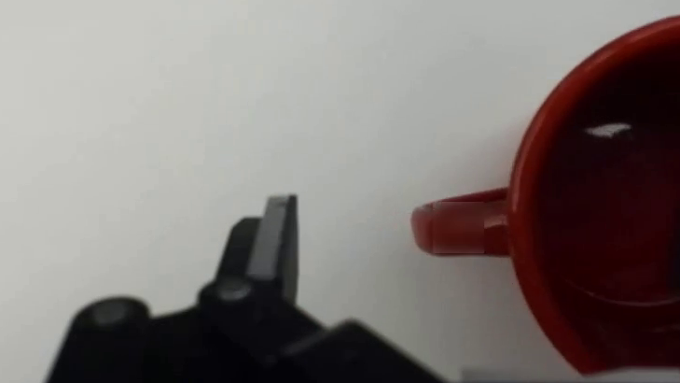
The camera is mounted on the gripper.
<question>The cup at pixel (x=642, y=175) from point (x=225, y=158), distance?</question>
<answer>Looks like 5.8 inches.</answer>
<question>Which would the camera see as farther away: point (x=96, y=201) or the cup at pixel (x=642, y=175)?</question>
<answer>Point (x=96, y=201), I'd say.</answer>
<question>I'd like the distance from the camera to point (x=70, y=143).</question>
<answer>It's roughly 10.8 inches from the lens.</answer>
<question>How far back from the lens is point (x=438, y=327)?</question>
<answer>Roughly 9.7 inches.</answer>
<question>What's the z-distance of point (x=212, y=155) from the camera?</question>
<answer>Depth: 10.3 inches.</answer>
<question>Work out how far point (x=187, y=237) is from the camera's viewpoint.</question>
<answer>10.5 inches or so.</answer>
